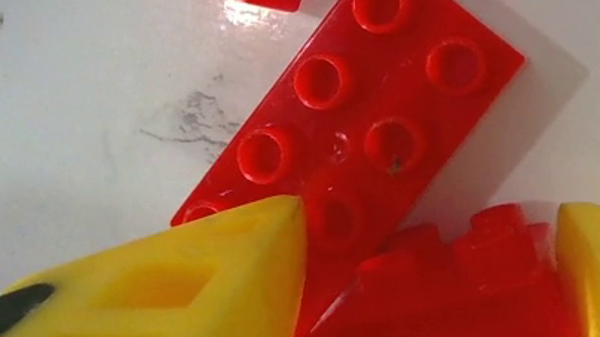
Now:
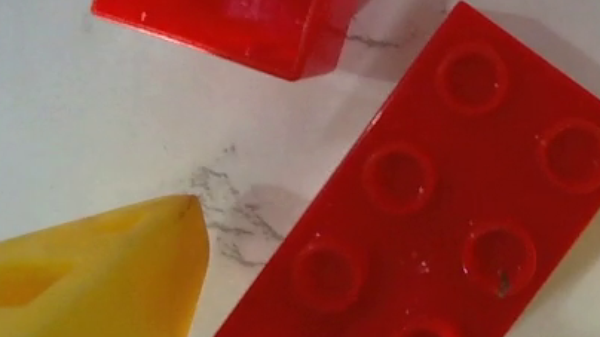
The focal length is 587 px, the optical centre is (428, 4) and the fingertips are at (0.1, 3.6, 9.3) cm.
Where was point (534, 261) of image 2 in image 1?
[419, 148]
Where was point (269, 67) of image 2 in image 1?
out of view
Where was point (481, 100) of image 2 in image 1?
[385, 21]
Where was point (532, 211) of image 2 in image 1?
[421, 110]
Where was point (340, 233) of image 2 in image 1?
[274, 123]
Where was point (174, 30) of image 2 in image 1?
out of view
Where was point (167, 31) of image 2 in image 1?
out of view
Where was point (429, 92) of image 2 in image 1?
[348, 16]
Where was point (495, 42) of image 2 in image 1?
out of view
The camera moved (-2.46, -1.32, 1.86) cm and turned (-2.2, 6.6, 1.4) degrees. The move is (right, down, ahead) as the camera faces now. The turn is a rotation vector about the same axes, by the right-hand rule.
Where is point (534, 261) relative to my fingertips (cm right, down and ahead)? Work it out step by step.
Match in image 1: (419, 148)
Lens distortion: small
Corrected for the turn = (419, 148) rotated by (2.2, -6.6, -1.4) degrees = (355, 126)
Shift in x = 355 − 534 = -179 px
Pixels from centre = 355 − 428 = -73 px
Depth = (focal length × move right − pixels from centre × move ahead) ÷ shift = (587 × (-2.46) − (-73) × 1.86) ÷ (-179) = (-1444.02 − (-135.78)) ÷ (-179) = -1308.24 ÷ (-179) = 7.3 cm
Right of the camera = (x − centre x) × depth ÷ focal length = (534 − 428) × 7.3 ÷ 587 = 1.3 cm
Down from the camera = (y − centre y) × depth ÷ focal length = (261 − 4) × 7.3 ÷ 587 = 3.2 cm
Offset = (right, down, depth) − fingertips = (1.3, 3.2, 7.3) − (0.1, 3.6, 9.3) = (1.2, -0.4, -2.0) cm
Would the fingertips close on that exact spot? maybe
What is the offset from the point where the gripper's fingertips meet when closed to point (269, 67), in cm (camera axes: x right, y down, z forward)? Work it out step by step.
Match in image 1: out of view, so can't triangulate
Depth ≈ 7.8 cm
Right of the camera = (x − centre x) × depth ÷ focal length = (269 − 428) × 7.8 ÷ 587 = -2.1 cm
Down from the camera = (y − centre y) × depth ÷ focal length = (67 − 4) × 7.8 ÷ 587 = 0.8 cm
Offset = (right, down, depth) − fingertips = (-2.1, 0.8, 7.8) − (0.1, 3.6, 9.3) = (-2.2, -2.8, -1.5) cm
Would the fingertips close on that exact spot? no
